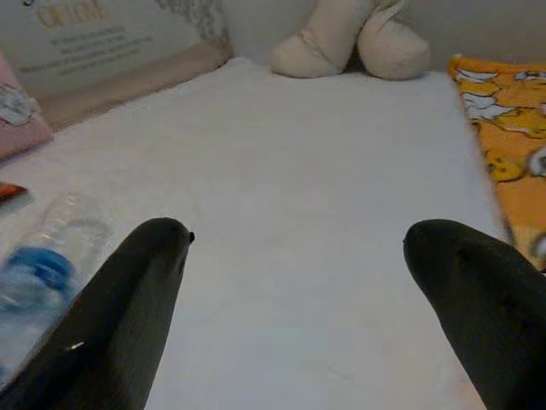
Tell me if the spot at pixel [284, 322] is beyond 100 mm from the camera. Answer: yes
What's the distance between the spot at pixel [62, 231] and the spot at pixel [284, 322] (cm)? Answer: 30.3 cm
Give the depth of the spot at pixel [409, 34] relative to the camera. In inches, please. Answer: 36.9 in
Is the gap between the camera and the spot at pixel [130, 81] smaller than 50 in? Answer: yes
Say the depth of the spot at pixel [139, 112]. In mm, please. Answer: 831 mm
